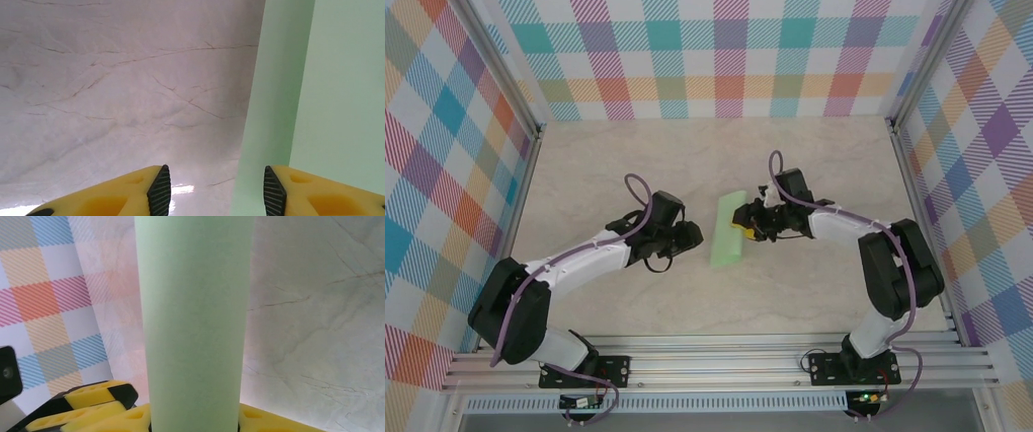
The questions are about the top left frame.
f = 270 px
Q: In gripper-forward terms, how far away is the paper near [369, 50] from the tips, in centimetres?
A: 5.9 cm
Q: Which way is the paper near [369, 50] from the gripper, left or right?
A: right
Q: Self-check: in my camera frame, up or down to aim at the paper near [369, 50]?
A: up
